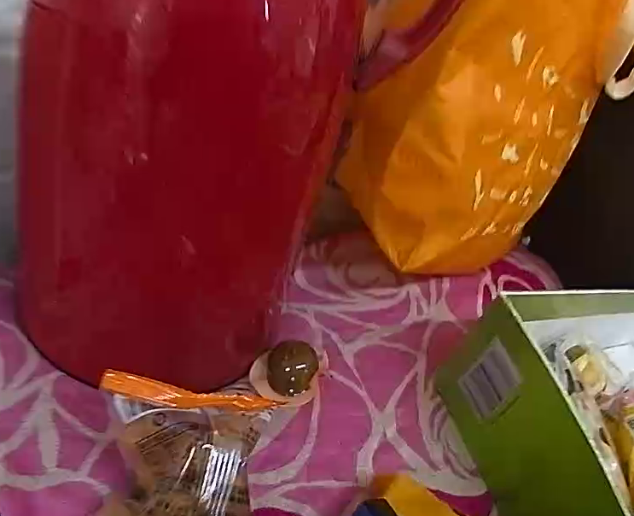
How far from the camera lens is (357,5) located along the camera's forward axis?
0.600ft

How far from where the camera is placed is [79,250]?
18.3 centimetres

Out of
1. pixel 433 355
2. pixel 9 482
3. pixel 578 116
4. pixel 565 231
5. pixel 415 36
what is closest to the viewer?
pixel 9 482

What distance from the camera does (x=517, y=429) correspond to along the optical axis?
0.228m

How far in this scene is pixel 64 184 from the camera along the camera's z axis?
6.76 inches

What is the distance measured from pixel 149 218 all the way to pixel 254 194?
41 millimetres

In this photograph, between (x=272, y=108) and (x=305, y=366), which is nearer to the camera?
(x=272, y=108)

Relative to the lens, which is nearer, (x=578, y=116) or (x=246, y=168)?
(x=246, y=168)

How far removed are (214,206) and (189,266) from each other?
26 mm

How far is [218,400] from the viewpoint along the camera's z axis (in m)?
0.177

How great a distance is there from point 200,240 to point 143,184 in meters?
0.033

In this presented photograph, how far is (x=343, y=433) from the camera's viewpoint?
0.750ft

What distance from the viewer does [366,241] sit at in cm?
36.4

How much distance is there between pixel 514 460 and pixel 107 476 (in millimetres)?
184

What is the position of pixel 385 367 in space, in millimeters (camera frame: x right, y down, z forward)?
(37, 56, 274)

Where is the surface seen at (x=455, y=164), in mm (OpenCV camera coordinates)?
(69, -47, 252)

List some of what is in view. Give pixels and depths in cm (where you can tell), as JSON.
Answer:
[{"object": "clear orange-edged nut packet", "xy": [183, 497]}, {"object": "red thermos", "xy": [192, 104], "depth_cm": 16.4}]

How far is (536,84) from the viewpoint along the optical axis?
0.293 metres
